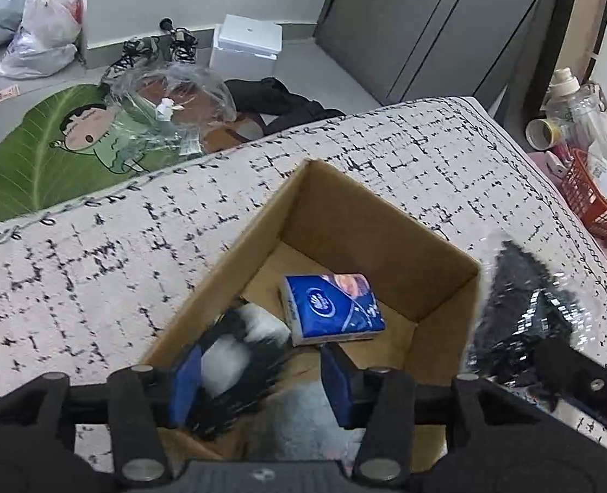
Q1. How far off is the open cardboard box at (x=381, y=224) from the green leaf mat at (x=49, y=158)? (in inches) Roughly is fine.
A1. about 35 inches

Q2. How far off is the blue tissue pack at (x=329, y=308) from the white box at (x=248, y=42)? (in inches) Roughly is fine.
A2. about 42 inches

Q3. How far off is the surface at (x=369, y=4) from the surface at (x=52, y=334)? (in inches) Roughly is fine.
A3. about 57 inches

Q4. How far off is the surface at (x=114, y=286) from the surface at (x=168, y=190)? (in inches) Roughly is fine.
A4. about 4 inches

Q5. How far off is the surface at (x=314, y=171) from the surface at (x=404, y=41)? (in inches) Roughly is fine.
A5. about 47 inches

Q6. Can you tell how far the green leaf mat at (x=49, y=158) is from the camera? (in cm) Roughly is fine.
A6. about 83 centimetres

